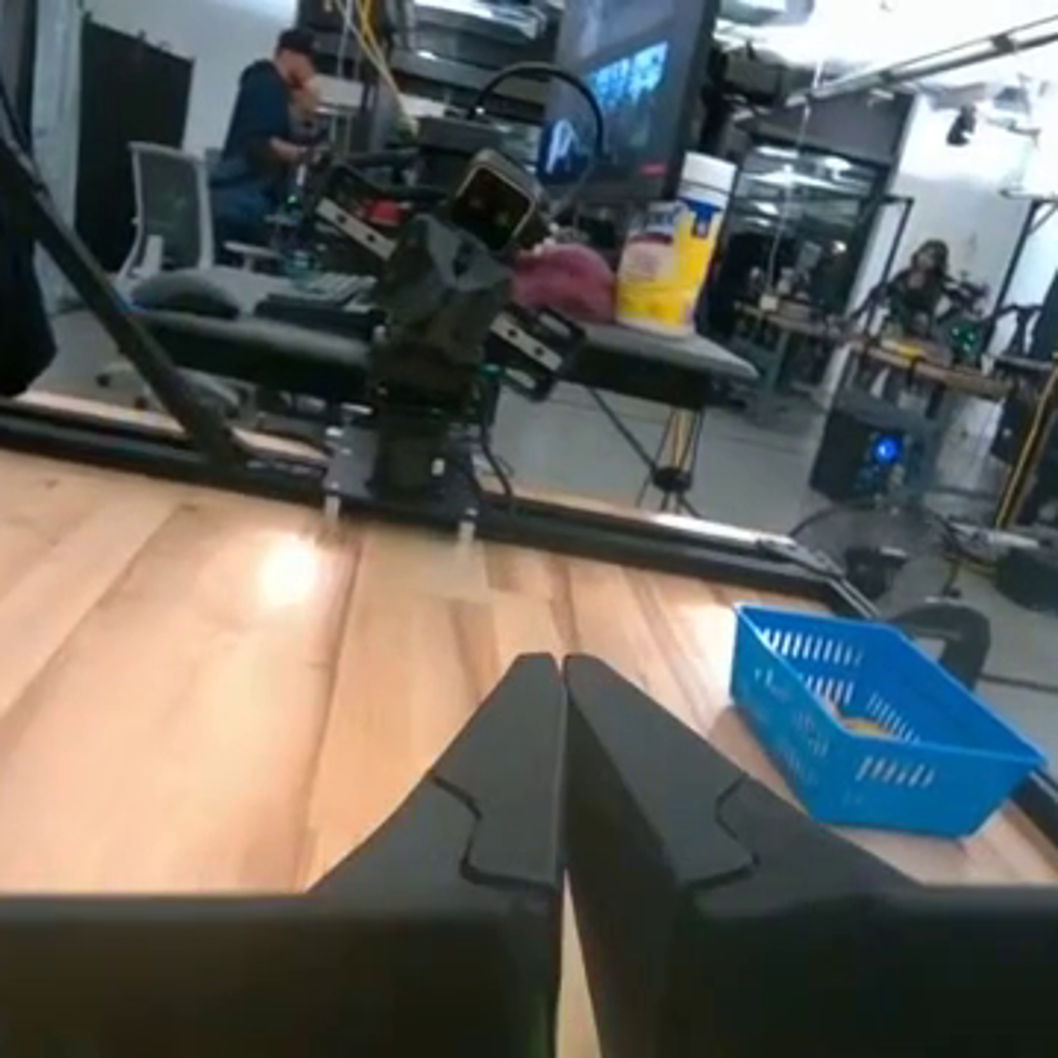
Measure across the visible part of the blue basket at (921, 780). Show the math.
Real span ~ 15.9 cm
Edges: (739, 624), (976, 826)
Span in the image = sqrt((976 - 739)**2 + (826 - 624)**2) = 311 px
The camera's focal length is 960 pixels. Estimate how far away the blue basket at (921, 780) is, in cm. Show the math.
Distance from the camera = focal length * real span / span in the image = 960 * 15.9 / 311 = 49.1 cm
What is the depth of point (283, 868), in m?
0.361
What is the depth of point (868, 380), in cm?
526.5
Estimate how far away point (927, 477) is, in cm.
499.0
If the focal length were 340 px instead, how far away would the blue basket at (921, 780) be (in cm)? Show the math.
Distance from the camera = focal length * real span / span in the image = 340 * 15.9 / 311 = 17.4 cm
